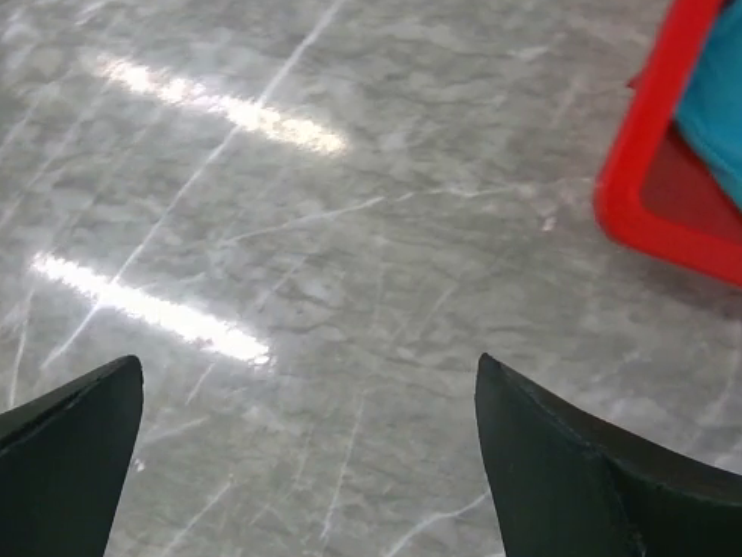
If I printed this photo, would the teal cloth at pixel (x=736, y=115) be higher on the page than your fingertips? Yes.
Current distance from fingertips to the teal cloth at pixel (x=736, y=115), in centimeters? 24.2 cm, roughly.
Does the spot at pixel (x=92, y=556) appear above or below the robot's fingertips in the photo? The spot at pixel (x=92, y=556) appears below the robot's fingertips in the photo.
